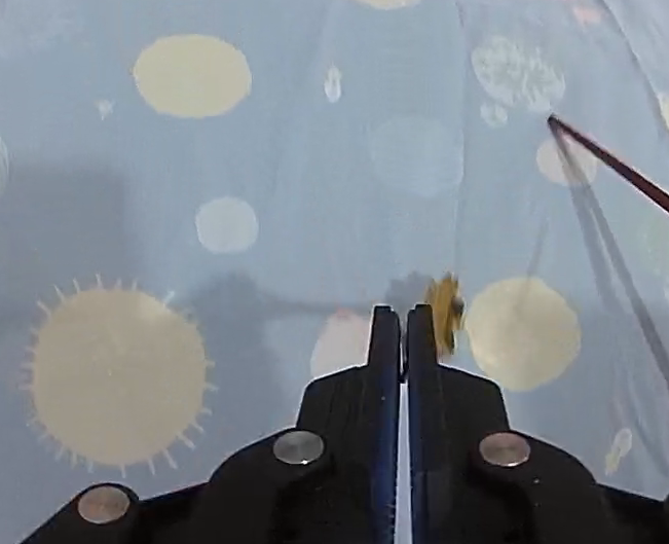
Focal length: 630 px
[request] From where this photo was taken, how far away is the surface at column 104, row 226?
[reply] Depth: 22.6 cm.
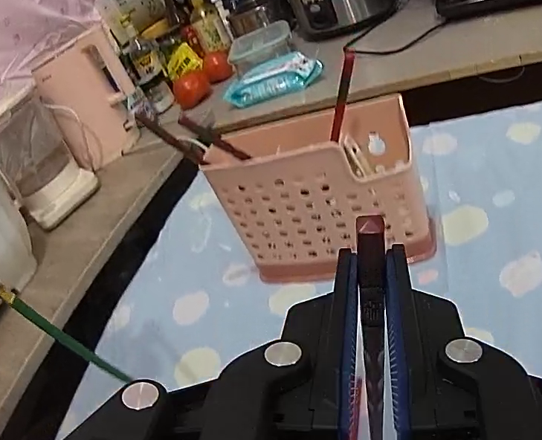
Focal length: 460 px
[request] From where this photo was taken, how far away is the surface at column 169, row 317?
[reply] Depth: 50.3 cm.
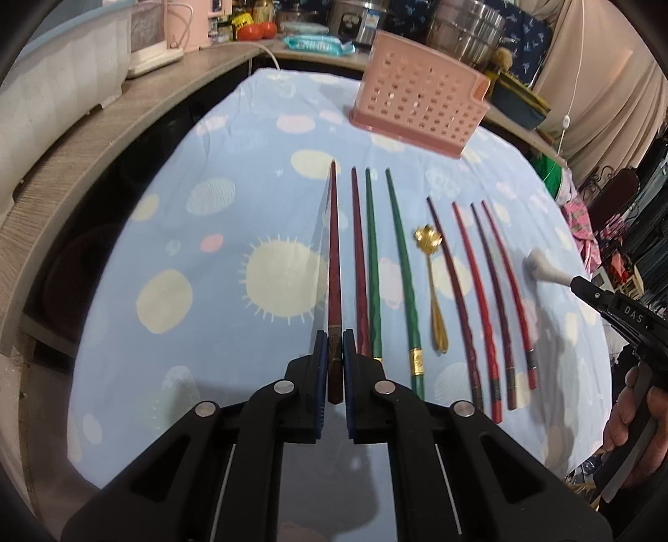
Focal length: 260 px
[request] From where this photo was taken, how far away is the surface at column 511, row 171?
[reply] Depth: 39.3 cm.
